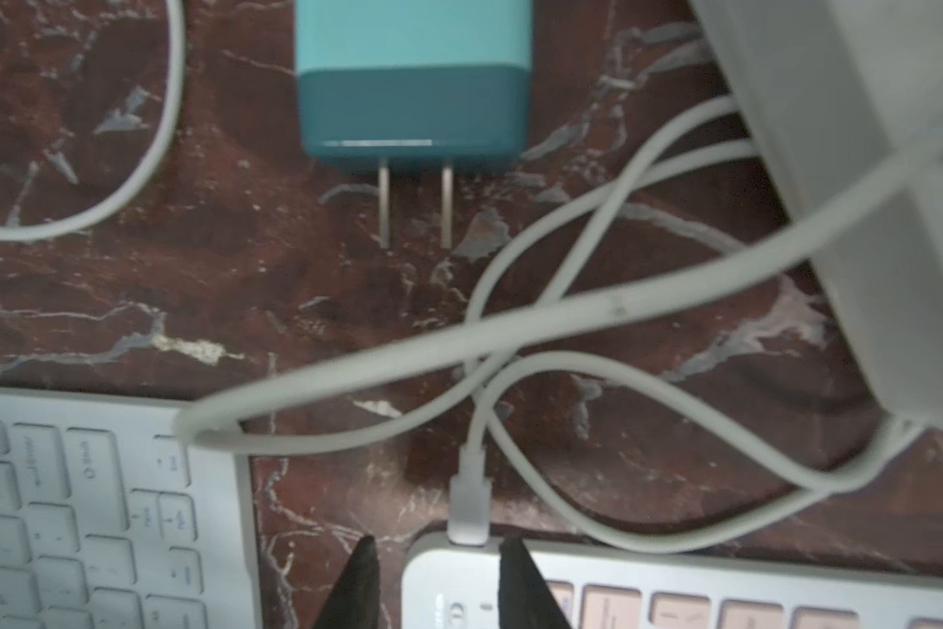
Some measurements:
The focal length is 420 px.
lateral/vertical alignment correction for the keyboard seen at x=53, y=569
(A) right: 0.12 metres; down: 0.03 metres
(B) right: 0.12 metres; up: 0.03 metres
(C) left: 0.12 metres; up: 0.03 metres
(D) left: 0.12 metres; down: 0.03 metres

D

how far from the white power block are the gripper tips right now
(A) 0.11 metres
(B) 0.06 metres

A

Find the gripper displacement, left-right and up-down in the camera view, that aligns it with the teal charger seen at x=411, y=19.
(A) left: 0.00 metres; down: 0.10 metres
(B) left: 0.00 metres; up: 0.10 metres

B

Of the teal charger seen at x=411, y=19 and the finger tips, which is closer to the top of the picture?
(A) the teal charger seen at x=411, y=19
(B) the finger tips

A

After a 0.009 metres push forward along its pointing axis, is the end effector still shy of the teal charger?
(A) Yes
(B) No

A

